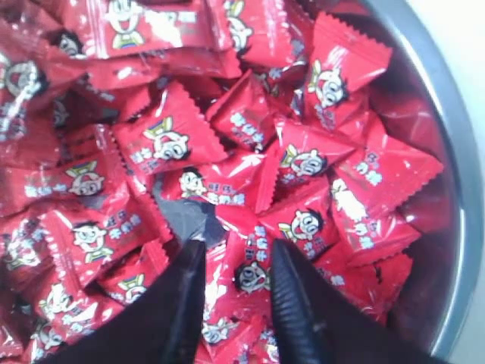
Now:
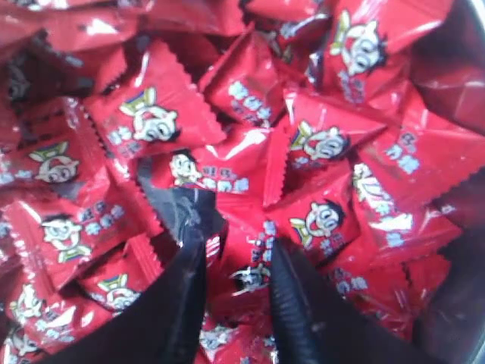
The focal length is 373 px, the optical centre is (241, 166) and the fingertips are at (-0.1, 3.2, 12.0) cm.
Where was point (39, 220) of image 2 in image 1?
[70, 226]
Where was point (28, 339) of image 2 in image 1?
[54, 334]
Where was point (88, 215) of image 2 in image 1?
[111, 222]
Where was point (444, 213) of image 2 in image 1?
[407, 221]
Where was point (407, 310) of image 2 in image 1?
[380, 303]
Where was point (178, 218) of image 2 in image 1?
[185, 227]
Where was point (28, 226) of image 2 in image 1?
[61, 231]
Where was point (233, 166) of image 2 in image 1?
[233, 183]
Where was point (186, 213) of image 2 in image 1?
[192, 222]
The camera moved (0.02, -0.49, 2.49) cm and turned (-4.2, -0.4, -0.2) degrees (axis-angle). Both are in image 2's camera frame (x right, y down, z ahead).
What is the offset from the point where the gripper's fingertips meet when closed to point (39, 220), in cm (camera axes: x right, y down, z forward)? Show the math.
In image 1: (70, 226)
Lens distortion: small
Without the rotation = (70, 226) rotated by (4.2, 0.4, 0.2) degrees = (74, 198)
Shift in x = 74 - 39 = 35 px
Pixels from centre = 74 - 241 = -167 px
Depth = (focal length * move right - pixels from centre * move ahead) / shift = (373 * 0.02 - (-167) * 2.49) / 35 = (7.46 - (-415.83)) / 35 = 423.29 / 35 = 12.1 cm
Right of the camera = (x - centre x) * depth / focal length = (39 - 241) * 12.1 / 373 = -6.6 cm
Down from the camera = (y - centre y) * depth / focal length = (220 - 166) * 12.1 / 373 = 1.8 cm
Offset = (right, down, depth) - fingertips = (-6.6, 1.8, 12.1) - (-0.1, 3.2, 12.0) = (-6.5, -1.4, 0.1) cm
Would closing now pinch that exact spot? no
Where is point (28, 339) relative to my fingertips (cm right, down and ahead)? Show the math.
In image 1: (54, 334)
Lens distortion: small
Without the rotation = (54, 334) rotated by (4.2, 0.4, 0.2) degrees = (62, 301)
Shift in y = 301 - 339 = -38 px
Pixels from centre = 301 - 166 = 135 px
Depth = (focal length * move down - pixels from centre * move ahead) / shift = (373 * (-0.49) - 135 * 2.49) / (-38) = (-182.77 - 336.15) / (-38) = -518.92 / (-38) = 13.7 cm
Right of the camera = (x - centre x) * depth / focal length = (28 - 241) * 13.7 / 373 = -7.8 cm
Down from the camera = (y - centre y) * depth / focal length = (339 - 166) * 13.7 / 373 = 6.4 cm
Offset = (right, down, depth) - fingertips = (-7.8, 6.4, 13.7) - (-0.1, 3.2, 12.0) = (-7.7, 3.2, 1.7) cm
Would closing now pinch that exact spot? no
